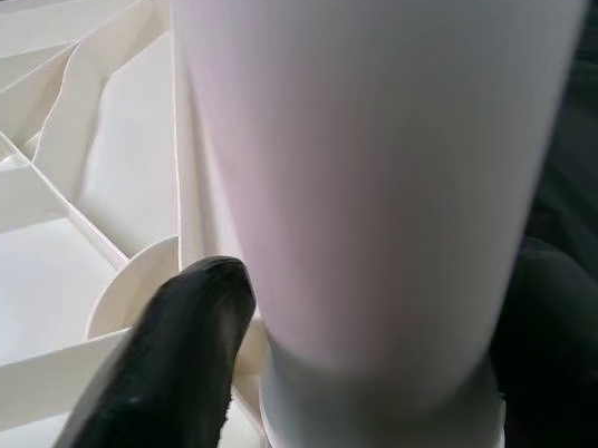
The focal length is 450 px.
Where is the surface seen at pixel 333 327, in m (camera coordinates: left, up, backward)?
(-0.005, -0.014, -0.062)

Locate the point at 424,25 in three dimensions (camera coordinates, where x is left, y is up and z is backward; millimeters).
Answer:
(-17, 27, -60)

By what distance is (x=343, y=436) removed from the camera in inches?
2.80

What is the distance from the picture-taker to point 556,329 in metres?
0.060

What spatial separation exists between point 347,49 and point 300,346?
0.043 meters

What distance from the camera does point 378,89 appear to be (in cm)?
6.1

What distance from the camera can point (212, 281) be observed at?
77mm

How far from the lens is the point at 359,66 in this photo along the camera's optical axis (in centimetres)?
6.1

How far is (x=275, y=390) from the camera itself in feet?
0.264

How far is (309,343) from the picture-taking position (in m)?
0.066

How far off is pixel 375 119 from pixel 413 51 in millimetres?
10

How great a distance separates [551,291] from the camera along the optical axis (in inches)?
2.46

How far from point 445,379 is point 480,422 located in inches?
0.54

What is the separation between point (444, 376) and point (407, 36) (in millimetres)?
48

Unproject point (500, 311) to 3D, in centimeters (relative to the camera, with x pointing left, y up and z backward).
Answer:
(-3.0, -1.3, -6.6)

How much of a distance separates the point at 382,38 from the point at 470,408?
57 millimetres

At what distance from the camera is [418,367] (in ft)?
0.206
